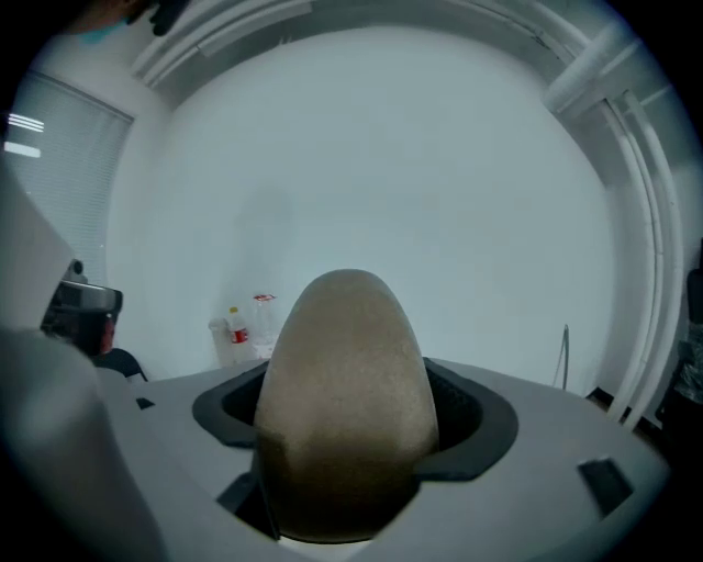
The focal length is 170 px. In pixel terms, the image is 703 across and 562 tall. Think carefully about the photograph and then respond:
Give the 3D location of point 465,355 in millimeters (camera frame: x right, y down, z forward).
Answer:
(420, 286, 506)

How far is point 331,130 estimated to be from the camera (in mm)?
506

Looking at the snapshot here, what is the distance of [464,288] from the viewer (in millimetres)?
497

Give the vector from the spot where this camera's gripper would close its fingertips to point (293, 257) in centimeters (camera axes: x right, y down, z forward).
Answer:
(-18.9, -12.2, 44.5)

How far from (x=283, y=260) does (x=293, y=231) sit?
0.109 m

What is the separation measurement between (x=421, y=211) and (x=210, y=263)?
0.864 meters

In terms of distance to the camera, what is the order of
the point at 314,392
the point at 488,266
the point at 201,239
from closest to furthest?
the point at 314,392 → the point at 488,266 → the point at 201,239

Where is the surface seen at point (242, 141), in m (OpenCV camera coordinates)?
(-0.498, -0.626, 0.550)

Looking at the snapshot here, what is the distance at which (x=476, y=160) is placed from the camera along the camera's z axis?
456mm

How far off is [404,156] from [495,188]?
0.365 m

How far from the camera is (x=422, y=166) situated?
0.484m

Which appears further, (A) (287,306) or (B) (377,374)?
(A) (287,306)

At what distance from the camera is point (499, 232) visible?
46.7 cm

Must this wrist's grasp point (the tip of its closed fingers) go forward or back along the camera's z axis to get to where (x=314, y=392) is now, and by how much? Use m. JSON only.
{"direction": "back", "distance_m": 0.030}

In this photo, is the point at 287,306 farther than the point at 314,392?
Yes

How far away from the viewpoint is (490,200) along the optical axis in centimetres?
46.3

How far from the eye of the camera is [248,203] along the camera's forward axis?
56.1 cm

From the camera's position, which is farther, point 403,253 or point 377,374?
point 403,253

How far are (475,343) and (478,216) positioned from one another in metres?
0.452

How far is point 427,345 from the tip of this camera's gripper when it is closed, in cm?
53.0

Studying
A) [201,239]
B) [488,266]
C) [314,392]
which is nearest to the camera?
[314,392]

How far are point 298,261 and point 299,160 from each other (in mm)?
381

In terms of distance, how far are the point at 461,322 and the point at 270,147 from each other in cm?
98.9

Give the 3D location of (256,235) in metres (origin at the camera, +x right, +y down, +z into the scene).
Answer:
(-0.353, -0.157, 0.563)

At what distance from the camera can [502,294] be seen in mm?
479

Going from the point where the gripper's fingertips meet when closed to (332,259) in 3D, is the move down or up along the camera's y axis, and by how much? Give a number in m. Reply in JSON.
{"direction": "up", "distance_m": 0.111}

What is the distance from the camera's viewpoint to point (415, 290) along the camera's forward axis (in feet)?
1.697
